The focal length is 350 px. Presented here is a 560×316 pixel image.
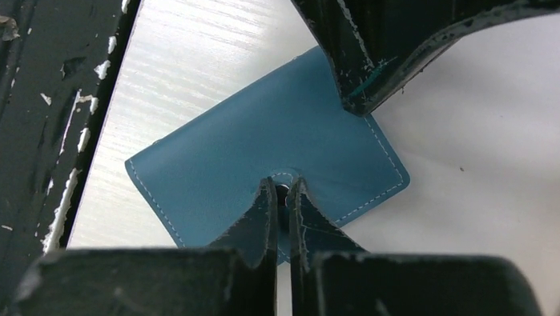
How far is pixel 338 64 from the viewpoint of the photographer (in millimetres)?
133

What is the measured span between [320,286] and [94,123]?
0.161m

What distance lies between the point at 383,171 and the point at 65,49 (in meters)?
0.156

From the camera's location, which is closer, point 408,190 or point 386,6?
point 386,6

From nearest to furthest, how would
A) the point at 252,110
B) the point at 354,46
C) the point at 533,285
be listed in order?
the point at 354,46 < the point at 252,110 < the point at 533,285

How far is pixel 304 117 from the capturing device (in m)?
0.152

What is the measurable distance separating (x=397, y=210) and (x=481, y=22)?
11.9 cm

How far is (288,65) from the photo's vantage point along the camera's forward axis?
153mm

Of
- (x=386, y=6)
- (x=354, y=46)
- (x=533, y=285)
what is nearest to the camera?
(x=386, y=6)

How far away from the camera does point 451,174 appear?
16.8cm

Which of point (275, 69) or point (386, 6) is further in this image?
point (275, 69)

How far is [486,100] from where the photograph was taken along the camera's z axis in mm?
167

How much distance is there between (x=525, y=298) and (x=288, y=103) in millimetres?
127

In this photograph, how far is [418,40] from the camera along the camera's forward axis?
0.086m

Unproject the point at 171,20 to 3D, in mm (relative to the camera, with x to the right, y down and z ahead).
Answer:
(-51, -65, 162)

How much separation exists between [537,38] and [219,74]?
159mm

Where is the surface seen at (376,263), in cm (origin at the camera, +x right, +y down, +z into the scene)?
(0.9, 1.0, 3.3)

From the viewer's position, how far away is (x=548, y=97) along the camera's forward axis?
6.61 inches

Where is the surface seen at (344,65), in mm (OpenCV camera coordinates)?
(25, -35, 130)

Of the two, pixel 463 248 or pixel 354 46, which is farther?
pixel 463 248

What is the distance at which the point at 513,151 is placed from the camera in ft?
0.553

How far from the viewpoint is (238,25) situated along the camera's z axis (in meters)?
0.163

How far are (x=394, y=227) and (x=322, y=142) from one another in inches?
2.26
